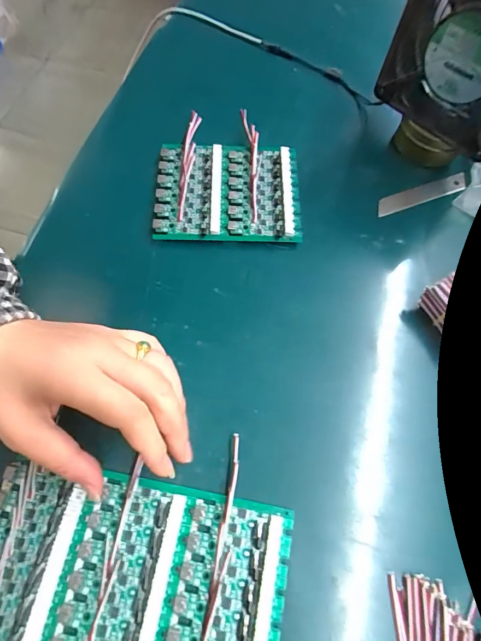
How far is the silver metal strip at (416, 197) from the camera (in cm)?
33.8
